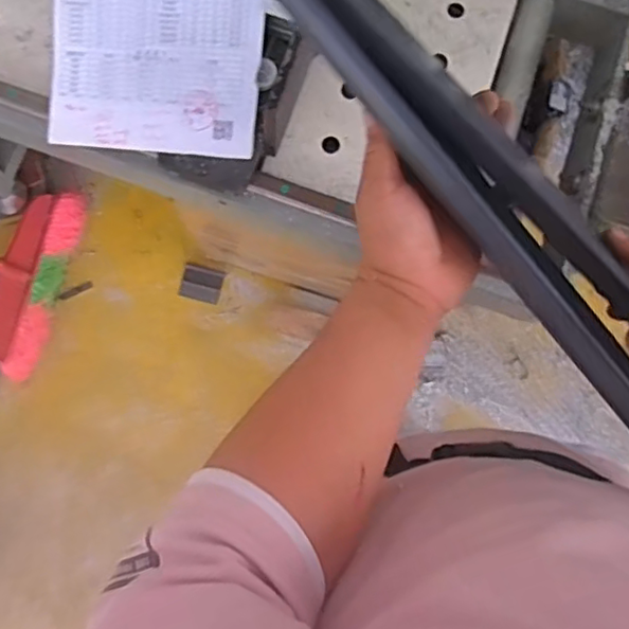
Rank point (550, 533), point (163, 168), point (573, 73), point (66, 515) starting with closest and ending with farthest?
point (550, 533) < point (163, 168) < point (573, 73) < point (66, 515)

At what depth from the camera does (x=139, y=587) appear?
1.071 ft

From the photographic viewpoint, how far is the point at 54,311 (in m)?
1.41

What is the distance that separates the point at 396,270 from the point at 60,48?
1.437 feet

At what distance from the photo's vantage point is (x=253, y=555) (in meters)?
0.35

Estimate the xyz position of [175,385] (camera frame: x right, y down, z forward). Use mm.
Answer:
(-315, 150, 1478)

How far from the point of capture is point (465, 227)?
41.2cm

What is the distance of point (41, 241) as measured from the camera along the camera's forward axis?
53.20 inches

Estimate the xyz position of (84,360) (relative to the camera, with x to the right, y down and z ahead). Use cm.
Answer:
(-51.1, 9.4, 144.1)

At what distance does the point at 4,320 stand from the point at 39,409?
24.8cm

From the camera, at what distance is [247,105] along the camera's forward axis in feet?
2.03

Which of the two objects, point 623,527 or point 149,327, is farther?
point 149,327

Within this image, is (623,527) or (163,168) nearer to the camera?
(623,527)

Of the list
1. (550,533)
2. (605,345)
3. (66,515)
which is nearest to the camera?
(550,533)

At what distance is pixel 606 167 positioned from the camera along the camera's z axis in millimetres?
702

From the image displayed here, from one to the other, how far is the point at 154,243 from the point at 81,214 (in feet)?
0.56

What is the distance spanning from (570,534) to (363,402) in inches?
4.90

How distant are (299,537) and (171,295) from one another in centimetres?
113.1

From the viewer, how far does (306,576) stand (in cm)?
36.6

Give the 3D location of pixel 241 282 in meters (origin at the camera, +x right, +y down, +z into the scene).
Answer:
(-0.165, -0.079, 1.451)

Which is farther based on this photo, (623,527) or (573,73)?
(573,73)

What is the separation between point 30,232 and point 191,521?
1147 mm

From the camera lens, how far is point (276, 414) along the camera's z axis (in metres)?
0.39
